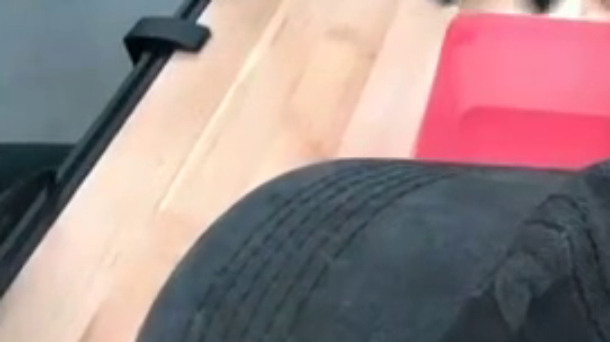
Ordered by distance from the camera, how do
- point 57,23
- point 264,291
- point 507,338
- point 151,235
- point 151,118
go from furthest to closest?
point 57,23 > point 151,118 > point 151,235 > point 264,291 > point 507,338

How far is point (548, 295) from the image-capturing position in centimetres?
10.5

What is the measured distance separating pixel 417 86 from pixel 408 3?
0.103 m

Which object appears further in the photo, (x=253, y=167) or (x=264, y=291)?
(x=253, y=167)

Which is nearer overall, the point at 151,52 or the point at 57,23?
the point at 151,52

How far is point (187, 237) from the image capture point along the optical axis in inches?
17.71

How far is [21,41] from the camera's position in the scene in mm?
2174

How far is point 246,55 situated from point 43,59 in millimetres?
1672

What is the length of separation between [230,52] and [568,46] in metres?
0.253

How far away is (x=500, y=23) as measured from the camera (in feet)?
1.487

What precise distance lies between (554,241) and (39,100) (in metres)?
1.998

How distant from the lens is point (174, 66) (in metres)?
0.569

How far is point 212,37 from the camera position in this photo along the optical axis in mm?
588

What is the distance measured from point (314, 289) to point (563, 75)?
0.374 meters

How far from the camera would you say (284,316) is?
139 millimetres

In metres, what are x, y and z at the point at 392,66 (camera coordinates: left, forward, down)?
(-0.066, 0.536, -0.076)

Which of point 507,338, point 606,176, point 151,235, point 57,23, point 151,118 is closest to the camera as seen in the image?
point 507,338

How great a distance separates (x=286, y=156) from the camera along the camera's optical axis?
1.596ft

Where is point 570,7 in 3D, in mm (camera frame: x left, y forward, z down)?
(-208, 553, -129)

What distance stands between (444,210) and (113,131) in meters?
0.422

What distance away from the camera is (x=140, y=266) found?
44.2 centimetres

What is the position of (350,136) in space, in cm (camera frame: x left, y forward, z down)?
(-3.2, 49.1, -2.3)

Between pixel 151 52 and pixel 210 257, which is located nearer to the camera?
pixel 210 257
